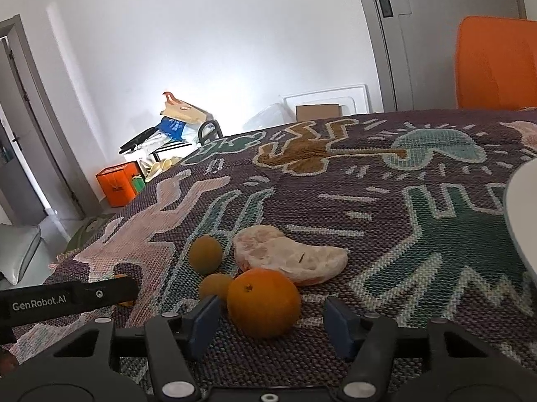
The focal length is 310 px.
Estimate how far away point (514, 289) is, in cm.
13.6
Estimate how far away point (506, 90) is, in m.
0.473
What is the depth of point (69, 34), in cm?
169.8
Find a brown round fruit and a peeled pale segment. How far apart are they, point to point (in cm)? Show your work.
Brown round fruit: pixel (204, 257), depth ≈ 22.6 cm
Peeled pale segment: pixel (262, 246), depth ≈ 21.7 cm
Gap across the image ≈ 4.4 cm
Depth gap = 22.6 − 21.7 = 0.9 cm
Total distance = √(gap across the image² + depth gap²) = √(4.4² + 0.9²) = 4.5 cm
